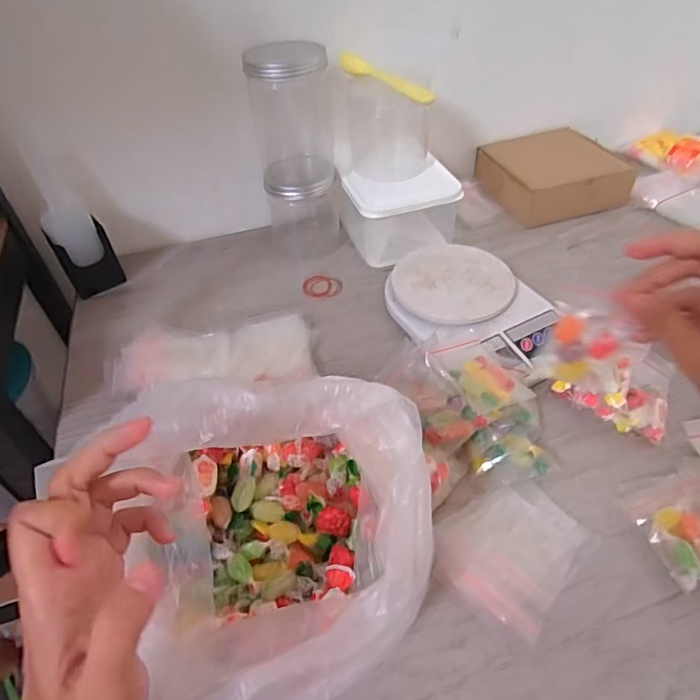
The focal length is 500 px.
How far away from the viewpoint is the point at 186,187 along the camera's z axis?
71.1 cm

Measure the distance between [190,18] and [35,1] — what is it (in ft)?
0.543

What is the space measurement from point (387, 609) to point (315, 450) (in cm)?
13.9

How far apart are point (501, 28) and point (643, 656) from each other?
869mm

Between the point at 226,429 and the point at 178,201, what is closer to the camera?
the point at 226,429

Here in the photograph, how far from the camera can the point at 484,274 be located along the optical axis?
56.5 cm

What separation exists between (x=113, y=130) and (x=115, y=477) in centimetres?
56.1

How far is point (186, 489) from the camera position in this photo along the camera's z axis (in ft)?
1.128

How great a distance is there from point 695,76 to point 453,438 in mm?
974

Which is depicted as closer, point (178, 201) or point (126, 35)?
point (126, 35)

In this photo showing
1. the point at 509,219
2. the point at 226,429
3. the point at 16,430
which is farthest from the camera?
the point at 509,219

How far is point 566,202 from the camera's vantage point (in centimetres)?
66.6

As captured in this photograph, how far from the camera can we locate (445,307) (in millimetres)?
530

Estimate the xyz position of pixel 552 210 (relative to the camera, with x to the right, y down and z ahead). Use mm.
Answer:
(273, -188, 676)

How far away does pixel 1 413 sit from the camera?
18.06 inches

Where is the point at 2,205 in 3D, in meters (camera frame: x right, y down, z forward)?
(-0.407, -0.169, 0.586)

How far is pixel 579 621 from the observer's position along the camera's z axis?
0.340 meters

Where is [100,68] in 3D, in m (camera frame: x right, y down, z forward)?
(-0.296, -0.335, 0.595)

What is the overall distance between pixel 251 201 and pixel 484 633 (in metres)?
0.635

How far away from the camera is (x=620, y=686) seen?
31.6 centimetres

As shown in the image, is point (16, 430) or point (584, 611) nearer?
point (584, 611)

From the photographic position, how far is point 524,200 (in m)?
0.681

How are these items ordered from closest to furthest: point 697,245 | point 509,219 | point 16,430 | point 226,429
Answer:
point 697,245, point 226,429, point 16,430, point 509,219
